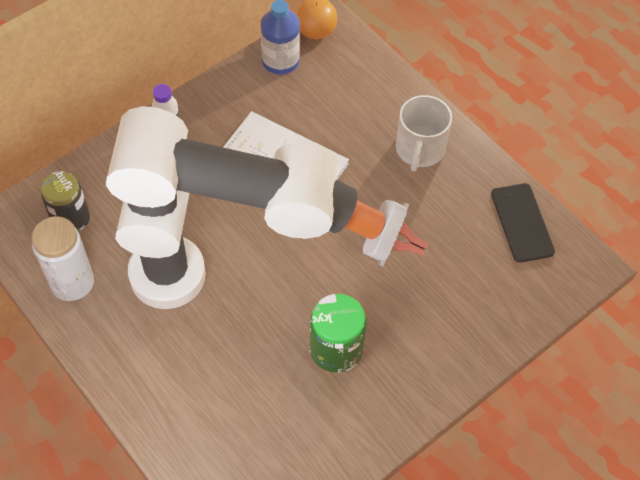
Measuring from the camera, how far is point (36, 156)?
2.060 meters

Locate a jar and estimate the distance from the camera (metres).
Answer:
(62, 258), 1.557 metres

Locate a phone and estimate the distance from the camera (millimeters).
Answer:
(522, 223), 1752 millimeters

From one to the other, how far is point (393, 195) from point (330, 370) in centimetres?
34.8

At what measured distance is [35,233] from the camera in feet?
5.110

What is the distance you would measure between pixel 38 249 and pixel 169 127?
0.314m

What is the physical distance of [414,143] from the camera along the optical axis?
69.43 inches

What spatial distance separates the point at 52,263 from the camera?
1.560 metres

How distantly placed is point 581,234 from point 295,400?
56.4cm

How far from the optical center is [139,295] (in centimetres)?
165.6

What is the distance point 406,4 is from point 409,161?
1311 mm

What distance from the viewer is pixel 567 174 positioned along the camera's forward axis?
271.3 cm

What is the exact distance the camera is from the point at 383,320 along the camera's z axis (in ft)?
5.462

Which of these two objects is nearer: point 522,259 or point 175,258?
point 175,258

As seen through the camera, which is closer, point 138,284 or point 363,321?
point 363,321

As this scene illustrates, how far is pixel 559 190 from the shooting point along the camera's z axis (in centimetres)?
268.7

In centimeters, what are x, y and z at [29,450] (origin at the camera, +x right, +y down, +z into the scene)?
(-64.4, 46.7, 231.1)

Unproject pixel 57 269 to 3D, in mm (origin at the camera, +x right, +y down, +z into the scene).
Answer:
(-397, 45, 1576)

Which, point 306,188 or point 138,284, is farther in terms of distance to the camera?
point 138,284
